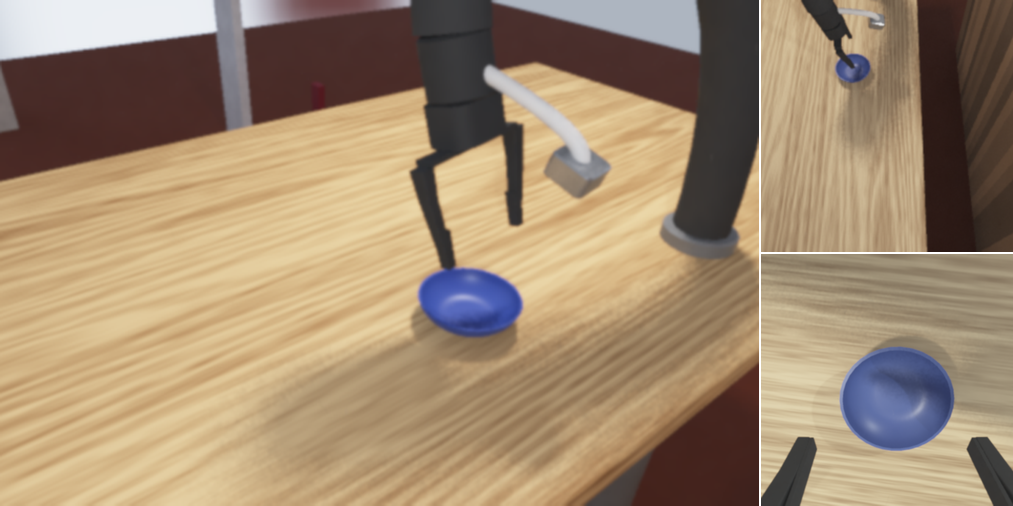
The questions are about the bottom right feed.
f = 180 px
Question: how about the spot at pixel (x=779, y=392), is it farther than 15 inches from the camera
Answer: No

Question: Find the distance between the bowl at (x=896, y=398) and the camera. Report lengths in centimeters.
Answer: I'd estimate 19.5 centimeters.

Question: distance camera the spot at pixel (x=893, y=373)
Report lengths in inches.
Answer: It's about 7.3 inches away.

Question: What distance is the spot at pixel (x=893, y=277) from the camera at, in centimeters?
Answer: Somewhere near 16.2 centimeters.

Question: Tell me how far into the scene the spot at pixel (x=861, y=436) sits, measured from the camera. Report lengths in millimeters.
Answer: About 182 millimeters.

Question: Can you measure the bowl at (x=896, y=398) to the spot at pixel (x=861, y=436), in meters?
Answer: Around 0.054 meters.

